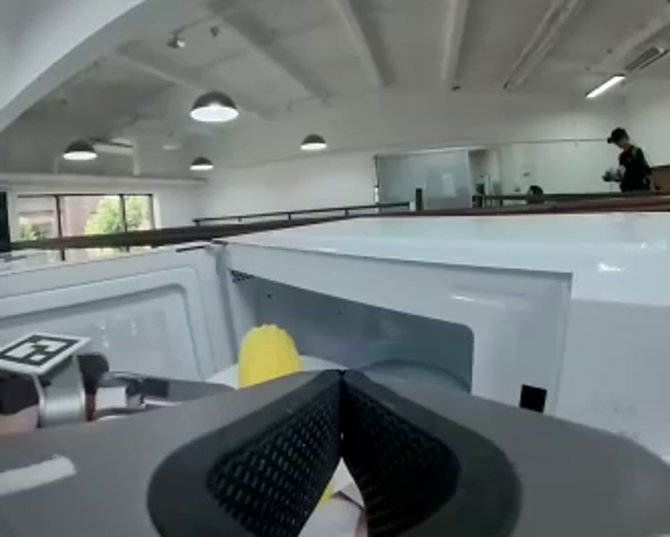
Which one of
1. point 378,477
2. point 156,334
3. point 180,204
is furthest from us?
point 180,204

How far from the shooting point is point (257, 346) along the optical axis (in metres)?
0.246

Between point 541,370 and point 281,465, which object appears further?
point 541,370

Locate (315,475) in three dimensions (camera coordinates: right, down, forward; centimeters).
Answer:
(-0.7, 6.8, 9.4)

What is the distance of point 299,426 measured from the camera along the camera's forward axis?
0.280 ft

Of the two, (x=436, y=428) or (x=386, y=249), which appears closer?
(x=436, y=428)

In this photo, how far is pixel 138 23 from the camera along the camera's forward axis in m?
1.142

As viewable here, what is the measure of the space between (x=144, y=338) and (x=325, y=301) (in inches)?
9.89

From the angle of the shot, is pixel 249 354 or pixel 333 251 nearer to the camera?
pixel 333 251

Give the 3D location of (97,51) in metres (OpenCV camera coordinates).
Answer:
(-1.470, -1.240, 1.286)

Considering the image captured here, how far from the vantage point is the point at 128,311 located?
0.914 ft

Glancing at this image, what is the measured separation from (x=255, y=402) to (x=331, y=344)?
39.6 centimetres

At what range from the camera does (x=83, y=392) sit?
179mm

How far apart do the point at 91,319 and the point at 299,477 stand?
11.04 inches

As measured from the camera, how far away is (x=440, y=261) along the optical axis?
143mm

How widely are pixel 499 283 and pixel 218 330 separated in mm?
303

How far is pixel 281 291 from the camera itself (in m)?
0.399

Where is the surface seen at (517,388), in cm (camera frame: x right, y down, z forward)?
(7.9, 5.6, 12.2)

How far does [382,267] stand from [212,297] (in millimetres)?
230

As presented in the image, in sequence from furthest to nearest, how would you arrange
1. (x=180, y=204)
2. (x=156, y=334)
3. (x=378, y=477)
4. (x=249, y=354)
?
1. (x=180, y=204)
2. (x=156, y=334)
3. (x=249, y=354)
4. (x=378, y=477)

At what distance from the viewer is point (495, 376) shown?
131 mm

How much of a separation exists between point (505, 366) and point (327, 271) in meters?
0.121

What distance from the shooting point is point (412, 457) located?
7.7 cm
